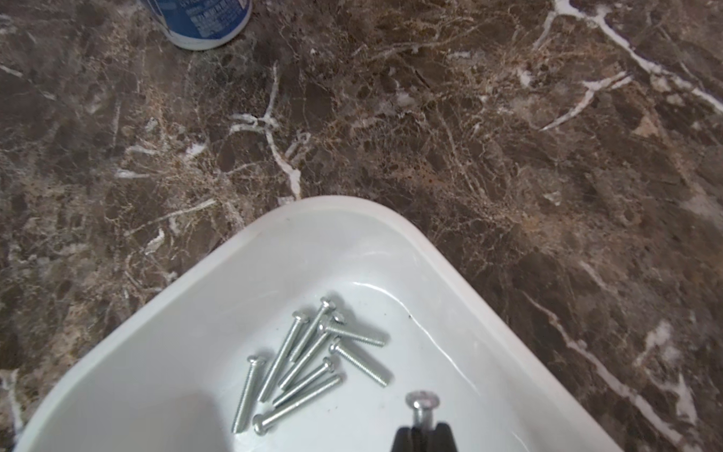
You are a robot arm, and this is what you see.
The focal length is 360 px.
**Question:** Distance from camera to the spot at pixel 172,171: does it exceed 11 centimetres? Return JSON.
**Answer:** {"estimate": true}

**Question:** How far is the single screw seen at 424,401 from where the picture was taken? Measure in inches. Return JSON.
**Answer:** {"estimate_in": 3.8}

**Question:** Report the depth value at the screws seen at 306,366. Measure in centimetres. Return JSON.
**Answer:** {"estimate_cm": 18.6}

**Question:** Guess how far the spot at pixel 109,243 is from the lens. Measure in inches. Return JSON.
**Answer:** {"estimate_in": 9.3}

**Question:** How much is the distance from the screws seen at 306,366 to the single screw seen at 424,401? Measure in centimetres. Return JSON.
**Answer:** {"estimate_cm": 10.2}

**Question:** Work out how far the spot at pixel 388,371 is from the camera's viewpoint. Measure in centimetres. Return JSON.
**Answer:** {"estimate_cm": 17.6}

